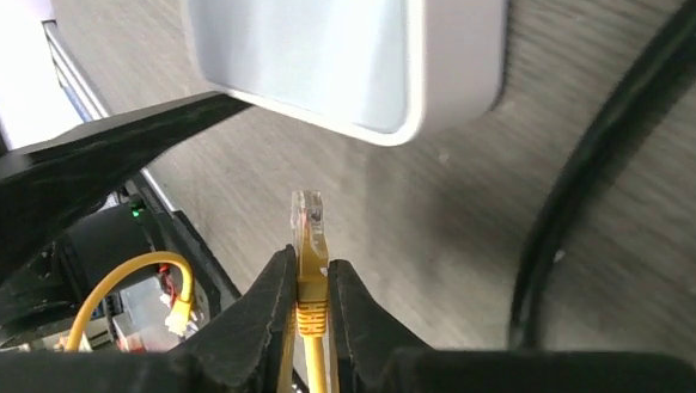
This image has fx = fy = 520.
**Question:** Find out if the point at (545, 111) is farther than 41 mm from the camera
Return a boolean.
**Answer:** True

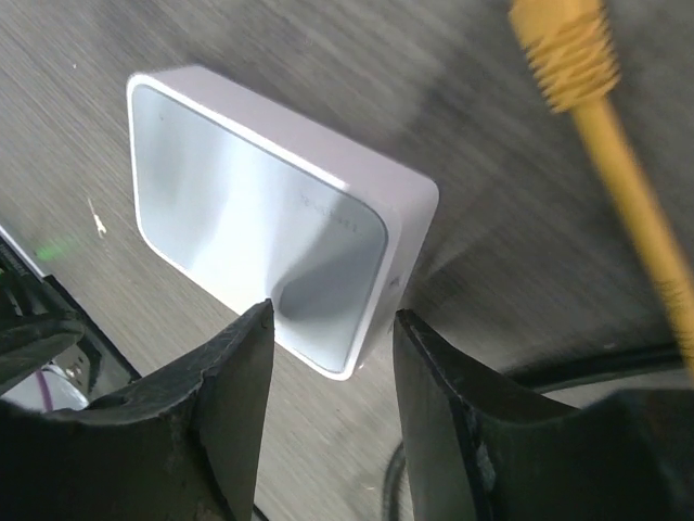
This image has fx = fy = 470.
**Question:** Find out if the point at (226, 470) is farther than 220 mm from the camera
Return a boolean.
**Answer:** False

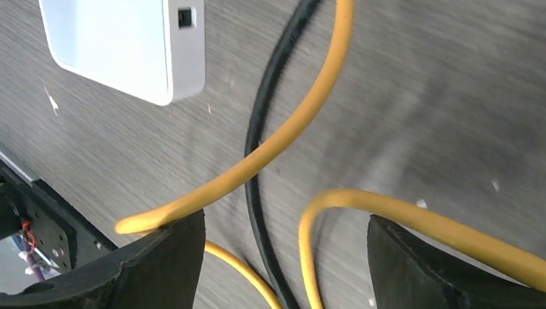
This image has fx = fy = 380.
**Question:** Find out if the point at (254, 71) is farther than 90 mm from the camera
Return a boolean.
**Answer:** True

